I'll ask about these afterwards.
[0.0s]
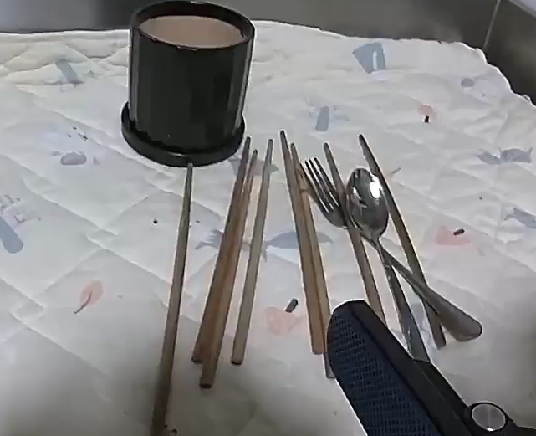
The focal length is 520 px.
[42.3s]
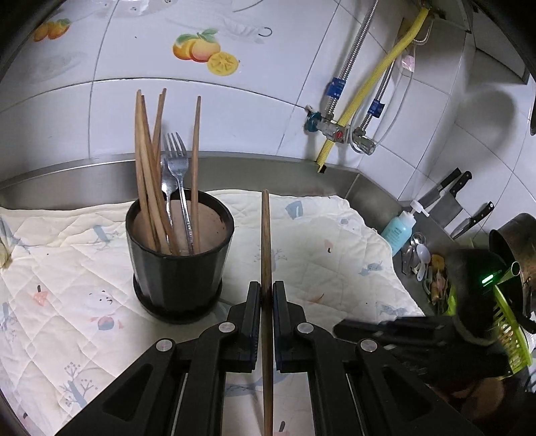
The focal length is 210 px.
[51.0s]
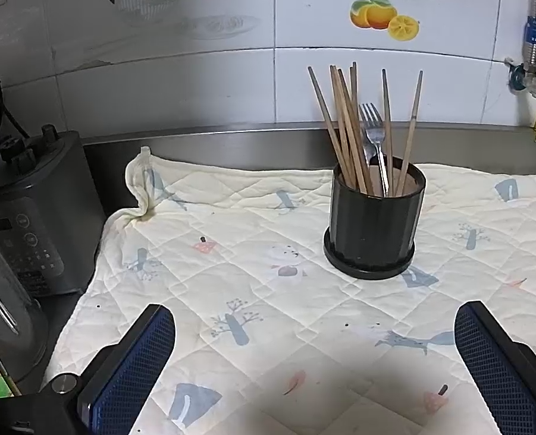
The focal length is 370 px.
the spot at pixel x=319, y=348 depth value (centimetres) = 33.4
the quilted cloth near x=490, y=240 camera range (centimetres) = 43.9
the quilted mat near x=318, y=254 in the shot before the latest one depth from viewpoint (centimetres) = 37.6
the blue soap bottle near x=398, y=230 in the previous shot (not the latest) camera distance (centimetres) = 43.9
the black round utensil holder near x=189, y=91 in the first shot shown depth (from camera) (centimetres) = 38.8
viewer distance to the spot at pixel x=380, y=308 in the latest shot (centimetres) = 37.1
